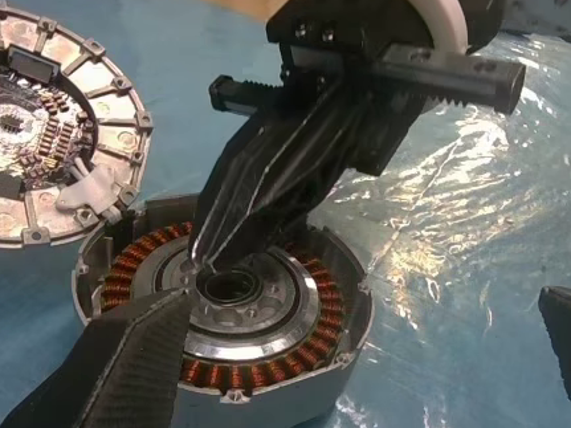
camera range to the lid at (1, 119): 7.1 inches.
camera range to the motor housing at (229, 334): 6.1 inches.
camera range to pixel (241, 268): 7.0 inches.
